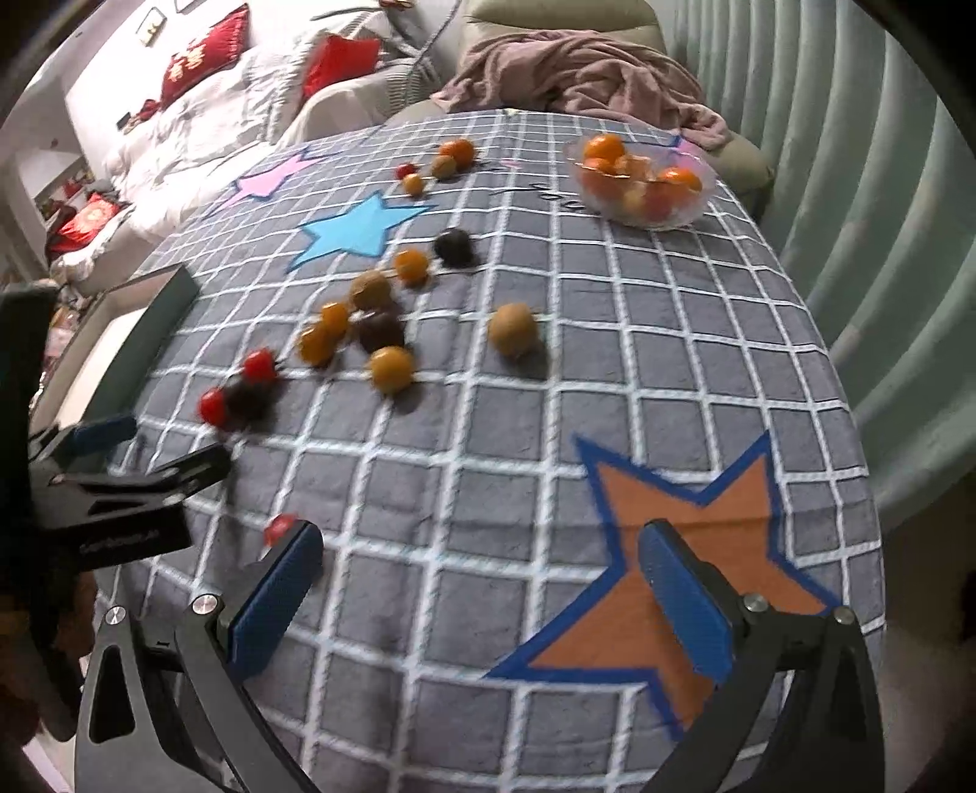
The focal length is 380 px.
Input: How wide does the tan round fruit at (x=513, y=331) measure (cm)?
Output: 2.3 centimetres
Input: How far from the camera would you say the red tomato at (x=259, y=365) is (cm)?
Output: 17.9 centimetres
